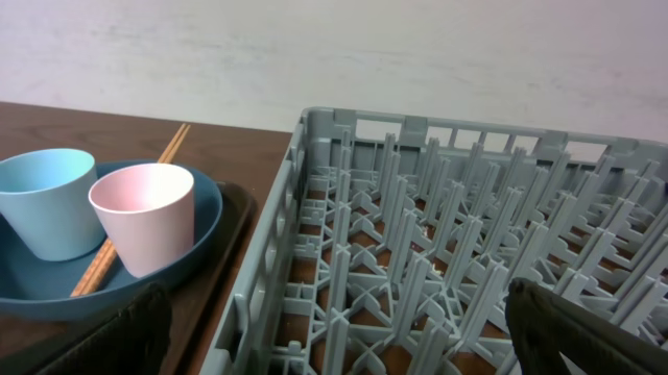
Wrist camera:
Prompt: Which side of the pink cup at (142, 199) is its near side to the gripper, left or right, as the camera sees it? Return JSON.
Response: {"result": "right"}

Prompt: Which side of the light blue cup at (47, 176) do I nudge, left or right, so it ends up closer to the middle of the image? Return JSON.
Response: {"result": "left"}

Prompt: Is the light blue cup at (47, 176) closer to the image's right edge than to its left edge? Return JSON.
Response: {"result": "no"}

